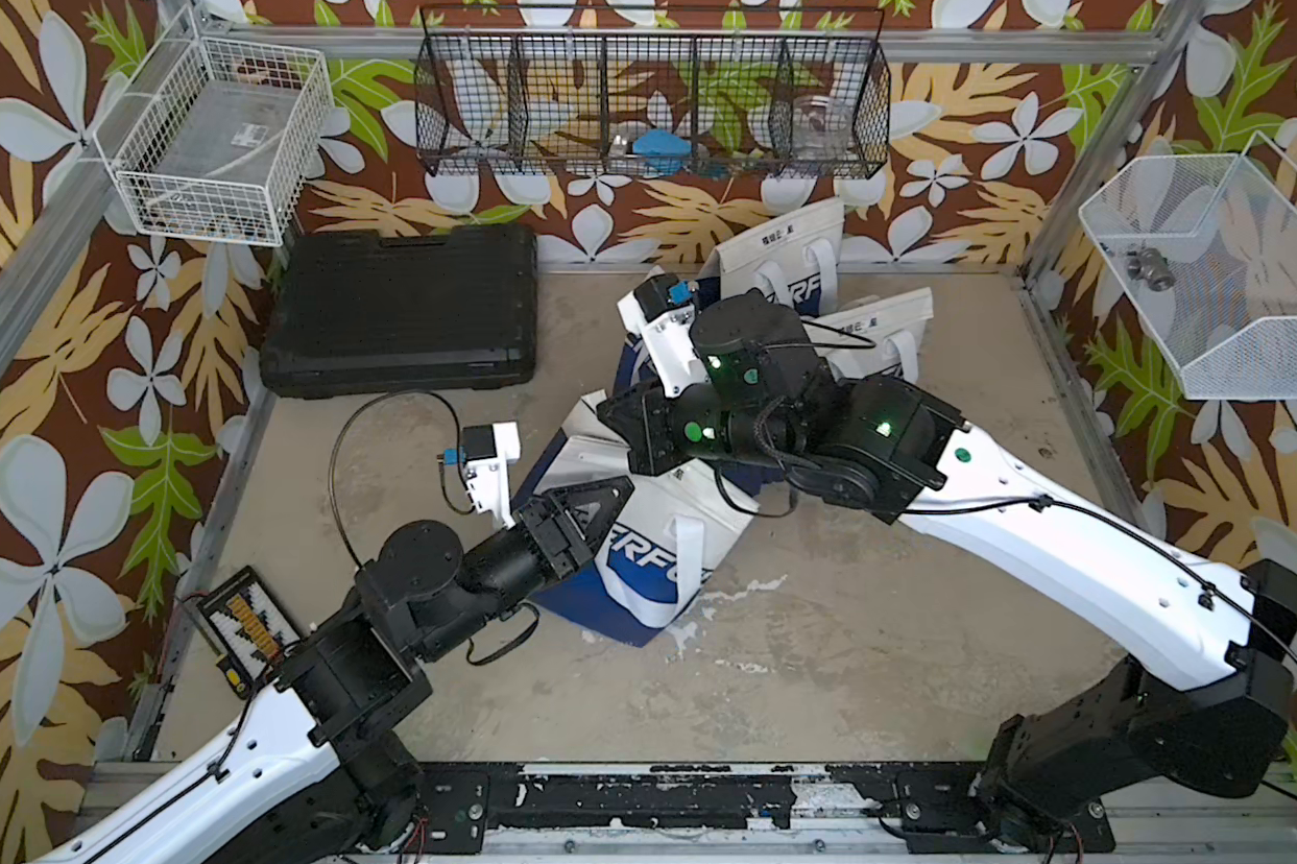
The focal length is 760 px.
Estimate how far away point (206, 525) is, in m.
1.000
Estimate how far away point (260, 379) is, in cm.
103.7
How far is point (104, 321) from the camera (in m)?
0.797
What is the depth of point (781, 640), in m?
0.868
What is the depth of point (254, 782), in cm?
48.6
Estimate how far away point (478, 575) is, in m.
0.588
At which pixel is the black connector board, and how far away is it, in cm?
(249, 627), 85.3 cm
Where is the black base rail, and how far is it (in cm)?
(457, 808), 75.6 cm
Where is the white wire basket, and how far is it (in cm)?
(226, 158), 84.8 cm
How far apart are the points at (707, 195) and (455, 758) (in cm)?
81.0
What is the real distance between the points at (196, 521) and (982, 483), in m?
0.946
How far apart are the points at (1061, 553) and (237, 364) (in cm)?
103.0
